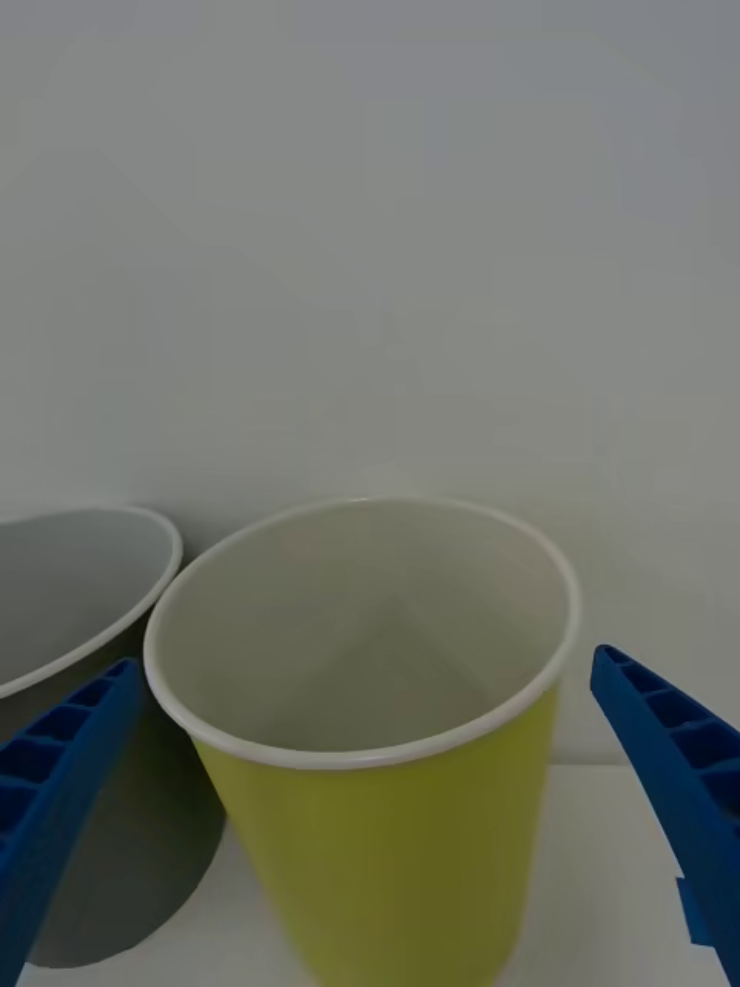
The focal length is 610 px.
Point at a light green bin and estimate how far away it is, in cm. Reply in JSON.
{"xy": [387, 864], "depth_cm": 25.0}
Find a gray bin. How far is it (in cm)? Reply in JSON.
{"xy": [147, 841], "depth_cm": 35.4}
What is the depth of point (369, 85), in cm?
30.2
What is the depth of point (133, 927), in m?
0.37
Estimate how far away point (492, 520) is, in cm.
35.1
